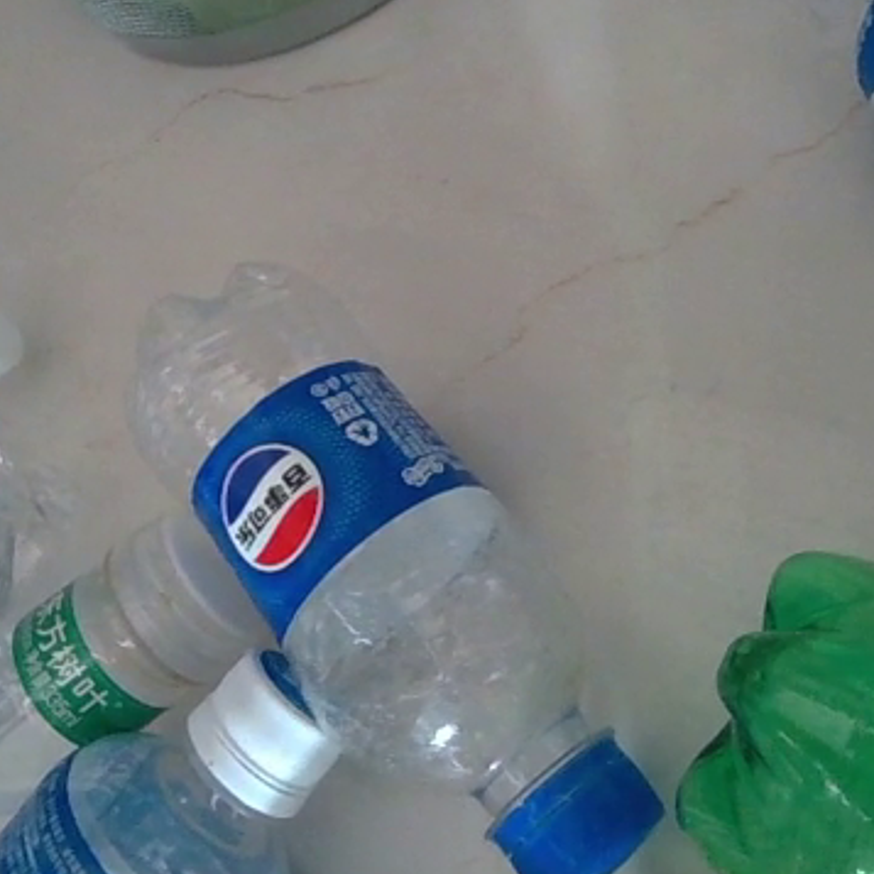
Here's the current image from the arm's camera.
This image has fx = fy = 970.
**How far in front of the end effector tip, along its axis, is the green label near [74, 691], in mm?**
89 millimetres.

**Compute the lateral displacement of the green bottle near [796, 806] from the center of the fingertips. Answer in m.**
Right 0.059 metres.

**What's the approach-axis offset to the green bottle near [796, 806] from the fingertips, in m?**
0.030 metres.

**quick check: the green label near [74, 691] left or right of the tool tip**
Left.

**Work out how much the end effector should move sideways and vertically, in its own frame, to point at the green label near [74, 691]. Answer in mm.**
Left 80 millimetres; down 104 millimetres.

